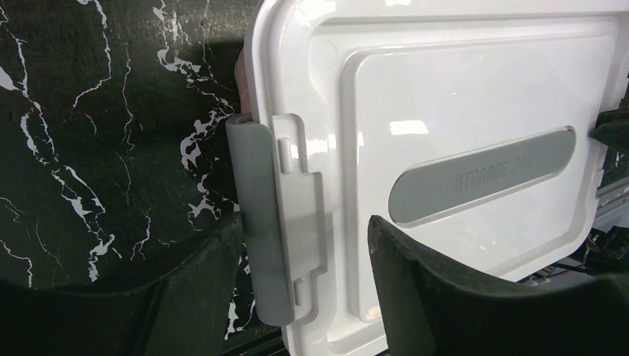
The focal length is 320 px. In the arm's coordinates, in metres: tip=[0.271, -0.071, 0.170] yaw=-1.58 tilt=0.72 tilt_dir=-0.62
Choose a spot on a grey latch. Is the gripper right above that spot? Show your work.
Grey latch: at (250, 136)
Where the gripper would land: (303, 219)
Gap right in the picture ≈ -0.023 m
Gap up in the picture ≈ 0.040 m
Picture right, in the arm's axes = (cos(yaw), sin(yaw)) = (cos(-1.58), sin(-1.58)) = (-0.009, -1.000)
Picture up, in the arm's axes = (-sin(yaw), cos(yaw)) = (1.000, -0.009)
Move = gap right × picture right + gap up × picture up = -0.023 × (-0.009, -1.000) + 0.040 × (1.000, -0.009) = (0.040, 0.023) m
New position = tip + move = (0.271, -0.071) + (0.040, 0.023) = (0.311, -0.048) m
Distance to move = √(0.040² + 0.023²) = 0.046 m
Lined up (within 0.02 m)? 0.046 ≥ 0.02, so no
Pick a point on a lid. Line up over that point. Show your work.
Lid: at (429, 100)
Where the gripper would land: (303, 219)
Gap right in the picture ≈ 0.071 m
Gap up in the picture ≈ 0.052 m
Picture right, in the arm's axes = (cos(yaw), sin(yaw)) = (cos(-1.58), sin(-1.58)) = (-0.009, -1.000)
Picture up, in the arm's axes = (-sin(yaw), cos(yaw)) = (1.000, -0.009)
Move = gap right × picture right + gap up × picture up = 0.071 × (-0.009, -1.000) + 0.052 × (1.000, -0.009) = (0.051, -0.071) m
New position = tip + move = (0.271, -0.071) + (0.051, -0.071) = (0.322, -0.142) m
Distance to move = √(0.051² + (-0.071)²) = 0.087 m
Lined up before moving (within 0.02 m)? 0.087 ≥ 0.02, so no
